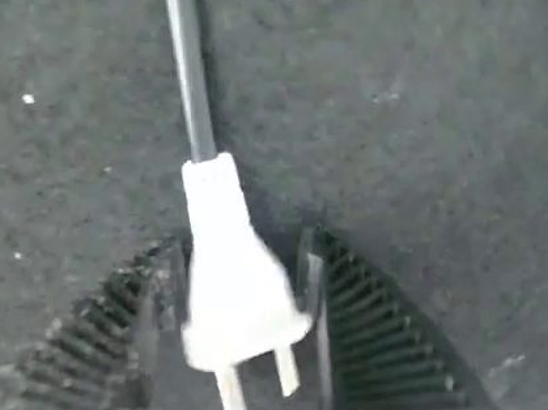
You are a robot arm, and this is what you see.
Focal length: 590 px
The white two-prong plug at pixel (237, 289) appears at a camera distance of 0.111 m.
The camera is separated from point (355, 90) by 0.108 m.
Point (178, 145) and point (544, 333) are 0.088 m apart.
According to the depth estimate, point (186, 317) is 0.116 m from the camera.
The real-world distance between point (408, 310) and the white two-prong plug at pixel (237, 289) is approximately 0.031 m.
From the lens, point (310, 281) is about 0.112 m away.
